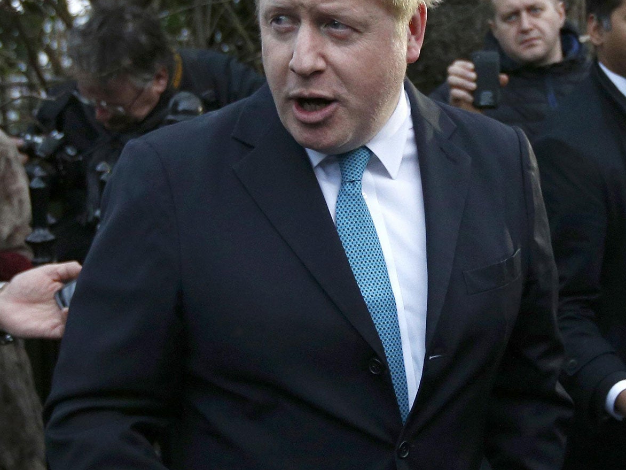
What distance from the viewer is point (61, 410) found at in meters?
1.87

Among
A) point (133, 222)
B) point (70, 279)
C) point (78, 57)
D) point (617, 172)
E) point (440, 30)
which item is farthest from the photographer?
point (440, 30)

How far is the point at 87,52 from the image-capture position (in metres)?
3.90

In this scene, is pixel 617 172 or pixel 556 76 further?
pixel 556 76

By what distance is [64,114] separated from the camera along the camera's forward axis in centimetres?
446

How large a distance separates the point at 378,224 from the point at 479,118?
417 millimetres

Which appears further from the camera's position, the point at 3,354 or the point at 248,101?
the point at 3,354

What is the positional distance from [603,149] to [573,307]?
48cm

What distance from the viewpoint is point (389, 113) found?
2093mm

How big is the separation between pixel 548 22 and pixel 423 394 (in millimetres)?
2792

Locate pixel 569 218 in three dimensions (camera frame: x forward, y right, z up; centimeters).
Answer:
(305, 75, 5)

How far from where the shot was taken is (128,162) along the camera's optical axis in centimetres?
197

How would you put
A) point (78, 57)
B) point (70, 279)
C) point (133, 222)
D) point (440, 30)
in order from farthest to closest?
point (440, 30) > point (78, 57) > point (70, 279) > point (133, 222)

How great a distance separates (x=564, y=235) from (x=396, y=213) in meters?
1.16

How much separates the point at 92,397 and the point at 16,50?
5.46 meters

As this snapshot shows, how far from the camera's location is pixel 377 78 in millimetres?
2022

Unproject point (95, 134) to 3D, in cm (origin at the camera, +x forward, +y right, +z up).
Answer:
(438, -89, 41)

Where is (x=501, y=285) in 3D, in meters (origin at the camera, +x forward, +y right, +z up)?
(2.03, 0.37, -0.10)

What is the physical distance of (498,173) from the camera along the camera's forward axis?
2159 mm

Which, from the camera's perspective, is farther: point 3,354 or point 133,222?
point 3,354

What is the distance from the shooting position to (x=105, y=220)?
76.7 inches

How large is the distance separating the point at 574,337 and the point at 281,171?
1.38m

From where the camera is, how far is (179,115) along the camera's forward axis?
10.9 feet
